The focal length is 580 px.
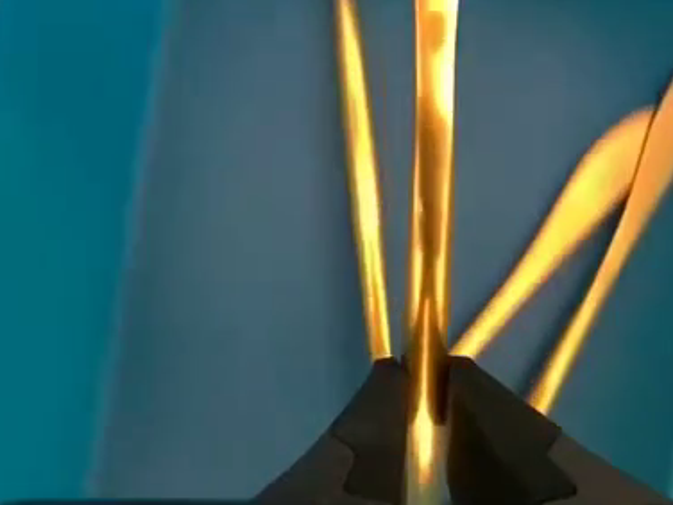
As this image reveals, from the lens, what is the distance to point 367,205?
6.28 inches

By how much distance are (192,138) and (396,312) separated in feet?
0.237

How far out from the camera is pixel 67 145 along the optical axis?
12.4 centimetres

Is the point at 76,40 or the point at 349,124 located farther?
the point at 349,124

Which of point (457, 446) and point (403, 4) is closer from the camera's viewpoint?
point (457, 446)

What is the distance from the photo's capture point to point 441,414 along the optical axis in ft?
0.320

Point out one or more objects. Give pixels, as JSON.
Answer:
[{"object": "orange-tan utensil", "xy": [428, 167]}]

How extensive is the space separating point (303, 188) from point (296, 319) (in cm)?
3.6

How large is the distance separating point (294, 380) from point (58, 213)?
0.235 feet

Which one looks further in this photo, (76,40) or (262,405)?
(262,405)

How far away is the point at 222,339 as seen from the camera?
15.7cm

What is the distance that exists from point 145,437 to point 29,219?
69 mm

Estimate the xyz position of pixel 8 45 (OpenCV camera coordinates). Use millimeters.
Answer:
(-55, -35, 101)

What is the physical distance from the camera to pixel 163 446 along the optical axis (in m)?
0.154

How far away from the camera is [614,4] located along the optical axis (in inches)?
6.59

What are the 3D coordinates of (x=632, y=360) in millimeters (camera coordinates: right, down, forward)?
(87, 32, 164)

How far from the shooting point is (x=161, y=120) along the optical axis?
158mm

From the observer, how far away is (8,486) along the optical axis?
0.122m
